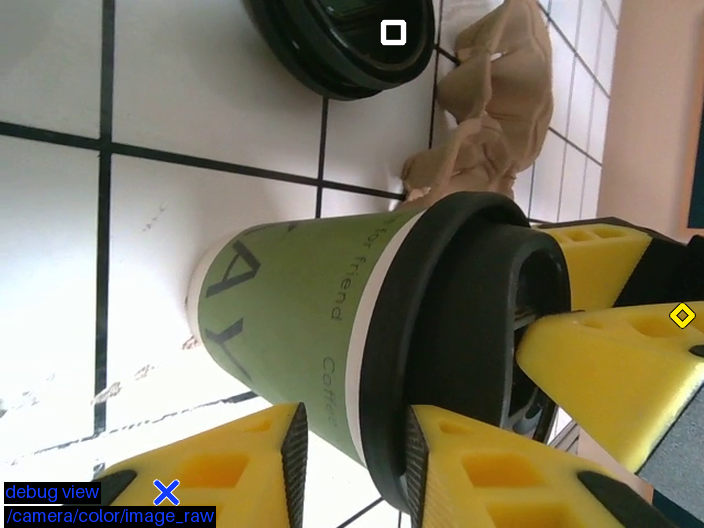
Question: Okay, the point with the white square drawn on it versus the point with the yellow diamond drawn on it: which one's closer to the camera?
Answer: point with the yellow diamond drawn on it

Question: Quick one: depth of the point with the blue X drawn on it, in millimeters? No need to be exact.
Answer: 60

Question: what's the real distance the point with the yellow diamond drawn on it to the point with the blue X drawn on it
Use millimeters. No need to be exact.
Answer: 125

